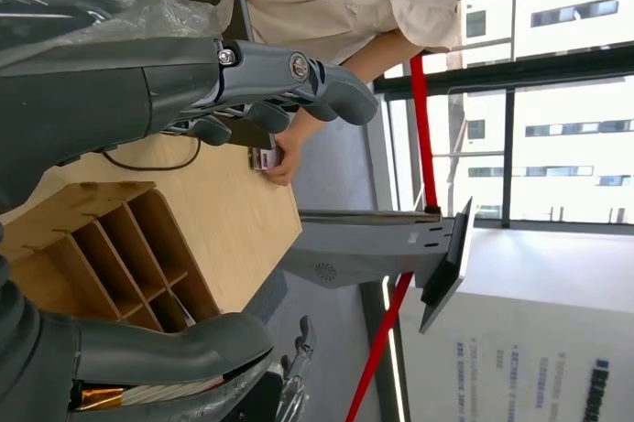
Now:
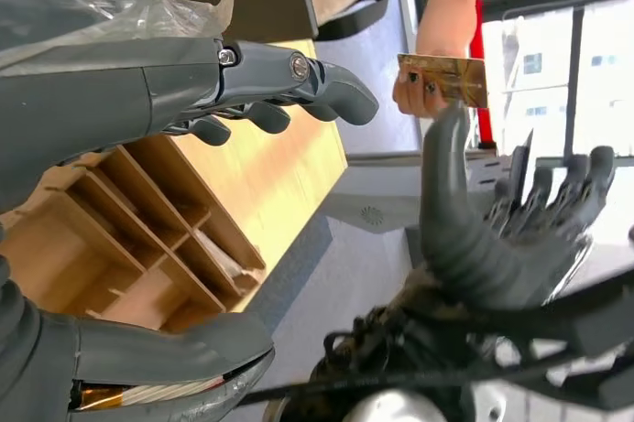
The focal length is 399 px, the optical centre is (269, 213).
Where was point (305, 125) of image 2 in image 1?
[263, 194]
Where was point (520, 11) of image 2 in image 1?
[463, 88]
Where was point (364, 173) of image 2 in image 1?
[319, 228]
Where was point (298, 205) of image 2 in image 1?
[253, 268]
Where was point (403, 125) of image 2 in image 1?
[359, 181]
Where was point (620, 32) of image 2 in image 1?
[545, 112]
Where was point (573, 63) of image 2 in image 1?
[507, 137]
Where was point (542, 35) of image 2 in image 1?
[482, 108]
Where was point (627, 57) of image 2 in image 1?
[554, 130]
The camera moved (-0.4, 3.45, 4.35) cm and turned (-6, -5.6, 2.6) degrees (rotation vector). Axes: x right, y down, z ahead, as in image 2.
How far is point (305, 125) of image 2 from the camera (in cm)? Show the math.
Match in image 1: (263, 194)
Lens distortion: small
Corrected for the turn = (263, 194) rotated by (6, 5.6, -2.6) degrees = (300, 151)
Parallax in y = 151 − 125 = 26 px
Pixels from centre = 151 − 213 = -62 px
Depth = (focal length × move down − pixels from centre × move ahead) / parallax = (399 × 3.45 − (-62) × 4.35) / 26 = (1376.55 − (-269.7)) / 26 = 1646.25 / 26 = 63.3 cm
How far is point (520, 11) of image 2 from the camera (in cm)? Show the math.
Match in image 1: (463, 88)
Lens distortion: small
Corrected for the turn = (463, 88) rotated by (6, 5.6, -2.6) degrees = (516, 21)
Parallax in y = 21 − 11 = 10 px
Pixels from centre = 21 − 213 = -192 px
Depth = (focal length × move down − pixels from centre × move ahead) / parallax = (399 × 3.45 − (-192) × 4.35) / 10 = (1376.55 − (-835.2)) / 10 = 2211.75 / 10 = 221.2 cm
